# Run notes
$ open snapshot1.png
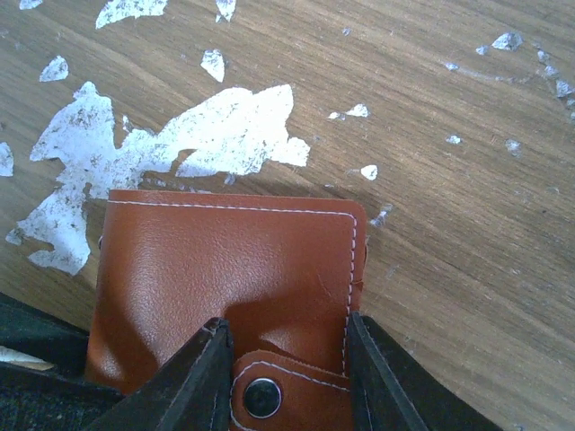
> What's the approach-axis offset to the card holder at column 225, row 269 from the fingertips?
Approximately 0.7 centimetres
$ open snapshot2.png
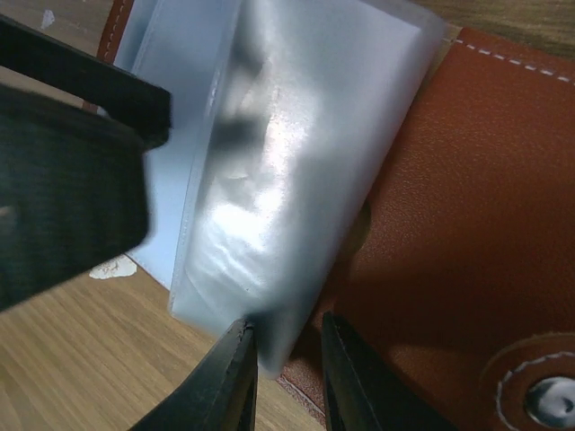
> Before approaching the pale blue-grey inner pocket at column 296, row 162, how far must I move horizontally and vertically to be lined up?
0.1 centimetres right; 4.7 centimetres up
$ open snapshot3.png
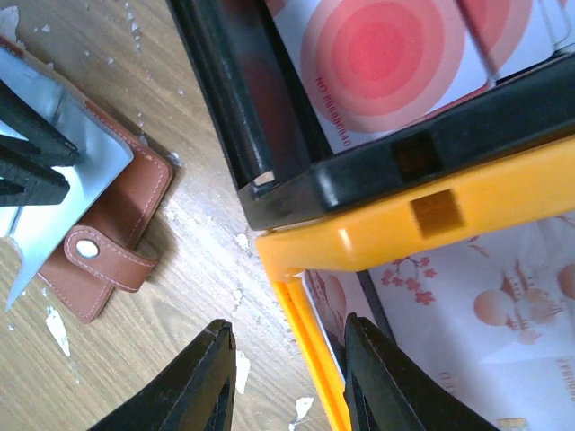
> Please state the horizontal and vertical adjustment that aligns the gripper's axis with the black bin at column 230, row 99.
1.9 centimetres left; 5.6 centimetres up
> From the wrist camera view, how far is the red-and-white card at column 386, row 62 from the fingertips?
Approximately 9.7 centimetres
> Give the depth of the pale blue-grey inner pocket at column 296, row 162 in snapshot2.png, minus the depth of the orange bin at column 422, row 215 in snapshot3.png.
2.1 centimetres
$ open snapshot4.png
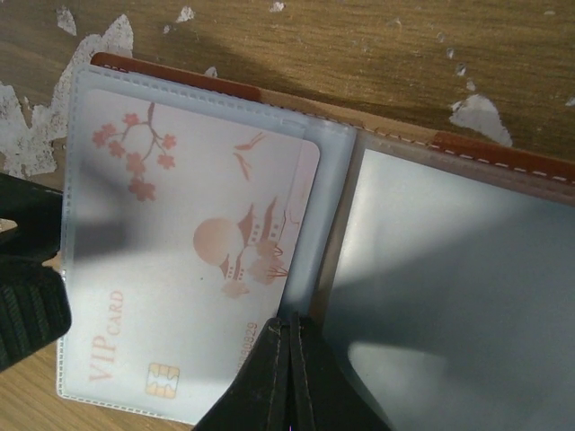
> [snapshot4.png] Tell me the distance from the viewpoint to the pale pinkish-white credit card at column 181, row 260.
Approximately 8.8 centimetres
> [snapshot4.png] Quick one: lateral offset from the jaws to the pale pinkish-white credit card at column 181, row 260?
2.8 centimetres left
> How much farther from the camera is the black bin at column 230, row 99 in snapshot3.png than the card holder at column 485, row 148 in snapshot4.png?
3.9 centimetres
